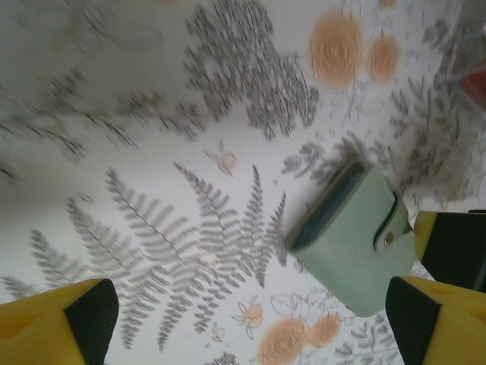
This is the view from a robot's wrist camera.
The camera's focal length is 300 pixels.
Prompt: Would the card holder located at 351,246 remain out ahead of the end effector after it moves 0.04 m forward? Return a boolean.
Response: true

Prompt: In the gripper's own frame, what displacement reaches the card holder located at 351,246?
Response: It's 0.063 m to the right, 0.043 m down and 0.078 m forward in the gripper's frame.

